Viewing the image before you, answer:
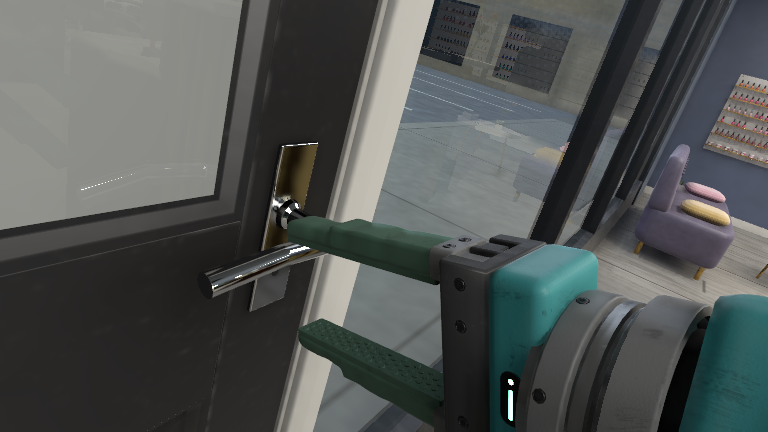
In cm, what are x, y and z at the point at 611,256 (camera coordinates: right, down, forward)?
(177.2, 31.5, 381.1)

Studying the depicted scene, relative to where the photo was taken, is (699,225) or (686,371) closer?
(686,371)

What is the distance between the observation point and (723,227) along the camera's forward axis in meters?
3.812

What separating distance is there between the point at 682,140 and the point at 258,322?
7.277m

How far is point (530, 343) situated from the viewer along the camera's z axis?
0.476 ft

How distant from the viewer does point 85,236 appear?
275 millimetres

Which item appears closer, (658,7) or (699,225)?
(658,7)

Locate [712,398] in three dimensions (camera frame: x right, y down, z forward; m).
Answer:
(0.074, 0.041, 0.110)

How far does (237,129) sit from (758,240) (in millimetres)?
7164

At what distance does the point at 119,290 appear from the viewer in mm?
301

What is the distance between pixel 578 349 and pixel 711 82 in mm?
7440

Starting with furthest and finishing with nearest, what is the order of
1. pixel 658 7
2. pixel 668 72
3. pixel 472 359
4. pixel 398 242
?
pixel 668 72, pixel 658 7, pixel 398 242, pixel 472 359

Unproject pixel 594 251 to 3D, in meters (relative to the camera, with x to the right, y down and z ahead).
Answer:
(1.640, 0.277, 3.812)

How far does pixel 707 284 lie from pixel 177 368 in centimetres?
437.4

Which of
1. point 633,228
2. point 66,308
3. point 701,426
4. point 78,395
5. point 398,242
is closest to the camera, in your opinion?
point 701,426

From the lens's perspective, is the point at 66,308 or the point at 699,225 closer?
the point at 66,308

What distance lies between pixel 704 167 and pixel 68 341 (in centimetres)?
746.5

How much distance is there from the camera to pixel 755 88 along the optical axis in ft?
19.364

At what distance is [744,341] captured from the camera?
0.111 m

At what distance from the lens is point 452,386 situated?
17.4cm

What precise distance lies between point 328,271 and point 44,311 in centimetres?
25.1

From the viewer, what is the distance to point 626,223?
4.892m

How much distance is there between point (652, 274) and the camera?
367.8cm
